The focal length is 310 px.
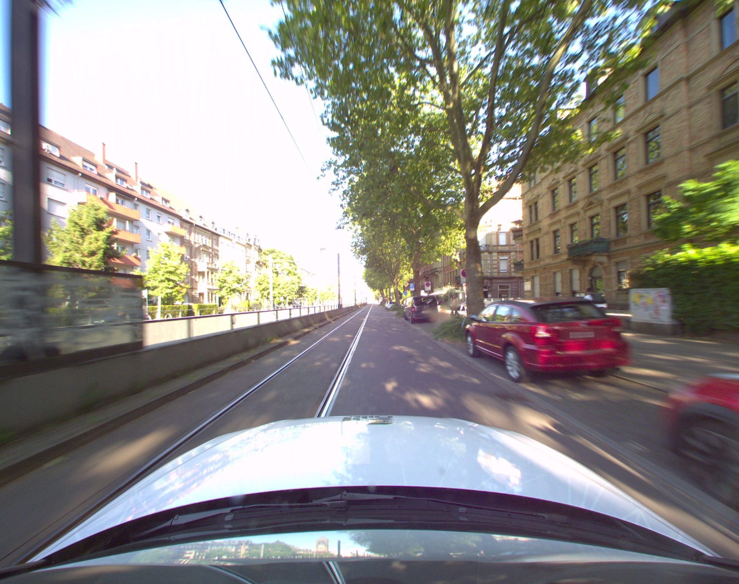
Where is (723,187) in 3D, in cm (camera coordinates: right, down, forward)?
(883, -255, 790)

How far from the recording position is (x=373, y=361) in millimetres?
8610

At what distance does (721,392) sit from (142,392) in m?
6.81

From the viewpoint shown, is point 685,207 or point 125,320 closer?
point 125,320

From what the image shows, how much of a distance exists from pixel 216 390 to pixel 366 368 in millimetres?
3437

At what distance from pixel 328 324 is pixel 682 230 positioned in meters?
18.3

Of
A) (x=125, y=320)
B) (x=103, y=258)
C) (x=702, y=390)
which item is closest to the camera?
(x=702, y=390)

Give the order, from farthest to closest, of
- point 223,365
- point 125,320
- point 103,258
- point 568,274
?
point 103,258 → point 568,274 → point 223,365 → point 125,320

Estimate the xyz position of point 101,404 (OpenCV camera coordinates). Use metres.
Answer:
(-3.61, 1.50, 4.05)

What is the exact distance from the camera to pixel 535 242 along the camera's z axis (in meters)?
30.7

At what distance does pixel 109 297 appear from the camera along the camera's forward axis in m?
4.22

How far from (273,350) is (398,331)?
8483mm

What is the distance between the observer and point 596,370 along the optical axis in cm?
505

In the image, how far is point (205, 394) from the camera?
5.59 meters

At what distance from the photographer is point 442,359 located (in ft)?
28.7

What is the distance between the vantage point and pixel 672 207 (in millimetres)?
9105

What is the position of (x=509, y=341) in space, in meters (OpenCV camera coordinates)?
(2.69, 0.95, 5.96)

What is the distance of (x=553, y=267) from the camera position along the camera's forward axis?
27.3 meters

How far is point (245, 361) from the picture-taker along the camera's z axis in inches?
335

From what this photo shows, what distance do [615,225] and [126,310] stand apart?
2563 centimetres

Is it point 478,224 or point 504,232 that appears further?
point 504,232

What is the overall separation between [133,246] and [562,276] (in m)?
47.0

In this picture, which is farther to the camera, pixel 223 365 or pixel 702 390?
pixel 223 365
